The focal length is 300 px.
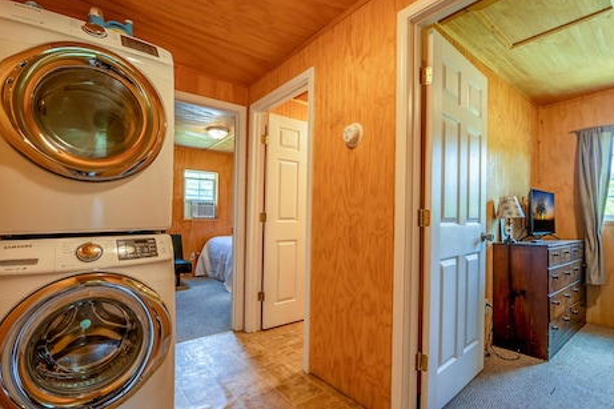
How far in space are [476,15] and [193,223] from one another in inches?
206

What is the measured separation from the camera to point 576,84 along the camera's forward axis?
115 inches

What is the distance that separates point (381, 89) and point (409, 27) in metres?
0.29

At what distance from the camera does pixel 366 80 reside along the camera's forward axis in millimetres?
1661

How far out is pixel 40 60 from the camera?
115cm

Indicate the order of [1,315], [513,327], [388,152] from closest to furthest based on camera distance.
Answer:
[1,315] < [388,152] < [513,327]

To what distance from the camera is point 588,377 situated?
1897 millimetres

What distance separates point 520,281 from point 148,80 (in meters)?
2.78

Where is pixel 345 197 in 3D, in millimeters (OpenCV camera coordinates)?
(224, -28, 1737)

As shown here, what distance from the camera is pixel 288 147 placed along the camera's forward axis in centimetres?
293

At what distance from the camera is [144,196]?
1.34 m

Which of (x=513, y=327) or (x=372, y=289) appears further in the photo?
(x=513, y=327)

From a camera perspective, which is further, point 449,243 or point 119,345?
point 449,243

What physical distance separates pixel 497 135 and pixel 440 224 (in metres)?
1.68

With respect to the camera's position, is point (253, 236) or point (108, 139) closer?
point (108, 139)

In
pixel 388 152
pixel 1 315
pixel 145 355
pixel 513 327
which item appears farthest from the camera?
pixel 513 327

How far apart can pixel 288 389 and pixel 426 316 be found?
3.07 feet

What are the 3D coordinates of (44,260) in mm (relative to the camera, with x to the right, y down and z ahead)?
(-928, 205, 1088)

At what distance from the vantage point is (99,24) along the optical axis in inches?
57.2

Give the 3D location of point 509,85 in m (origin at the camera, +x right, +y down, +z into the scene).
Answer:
(1.94, -1.12, 2.95)

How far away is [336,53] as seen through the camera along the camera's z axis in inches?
74.0

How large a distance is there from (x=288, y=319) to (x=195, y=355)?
0.93 meters

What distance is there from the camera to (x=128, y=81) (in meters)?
1.32
